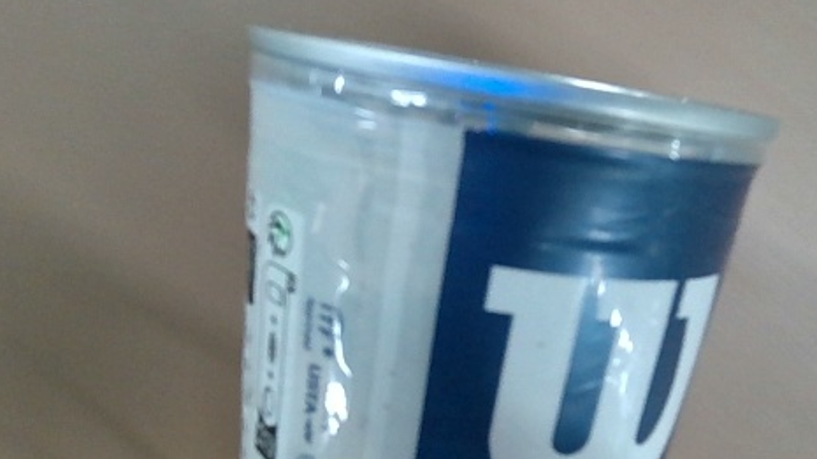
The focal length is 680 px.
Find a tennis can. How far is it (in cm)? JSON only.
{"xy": [489, 408], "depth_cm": 8.6}
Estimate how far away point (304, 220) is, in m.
0.08
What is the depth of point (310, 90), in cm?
8.0
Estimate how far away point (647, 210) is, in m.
0.08
